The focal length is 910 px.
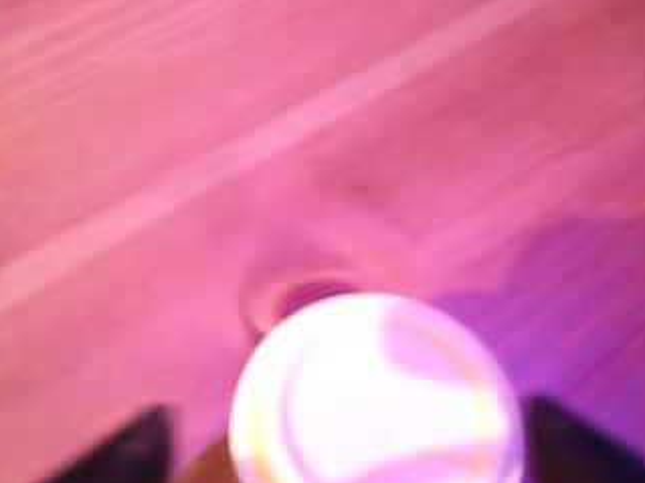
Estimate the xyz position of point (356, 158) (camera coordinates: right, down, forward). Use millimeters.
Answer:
(7, -17, 182)

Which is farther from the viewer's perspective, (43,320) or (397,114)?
(397,114)

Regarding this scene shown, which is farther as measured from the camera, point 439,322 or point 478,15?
point 478,15

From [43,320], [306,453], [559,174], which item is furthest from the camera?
[559,174]

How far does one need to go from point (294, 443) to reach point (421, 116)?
9.6 centimetres

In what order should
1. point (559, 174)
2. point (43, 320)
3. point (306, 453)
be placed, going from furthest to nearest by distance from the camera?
point (559, 174), point (43, 320), point (306, 453)

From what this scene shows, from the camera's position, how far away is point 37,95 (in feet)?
0.591

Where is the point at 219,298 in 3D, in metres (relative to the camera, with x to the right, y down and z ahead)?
(-0.019, 0.010, 0.164)

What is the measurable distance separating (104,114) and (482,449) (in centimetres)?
10.6

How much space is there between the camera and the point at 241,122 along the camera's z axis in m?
0.182

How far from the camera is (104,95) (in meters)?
0.182

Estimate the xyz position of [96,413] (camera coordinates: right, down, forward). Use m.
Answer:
(-0.038, 0.029, 0.152)

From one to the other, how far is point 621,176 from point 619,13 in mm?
45

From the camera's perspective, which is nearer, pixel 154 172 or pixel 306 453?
pixel 306 453

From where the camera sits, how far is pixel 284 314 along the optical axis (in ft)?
0.537

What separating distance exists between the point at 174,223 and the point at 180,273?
0.011m

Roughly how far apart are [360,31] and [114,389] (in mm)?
94

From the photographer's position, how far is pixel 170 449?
0.127 metres

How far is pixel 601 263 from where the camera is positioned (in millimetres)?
176

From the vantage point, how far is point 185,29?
0.192m

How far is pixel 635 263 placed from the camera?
17.7 centimetres

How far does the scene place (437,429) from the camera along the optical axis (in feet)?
0.368

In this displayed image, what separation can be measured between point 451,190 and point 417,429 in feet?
0.254
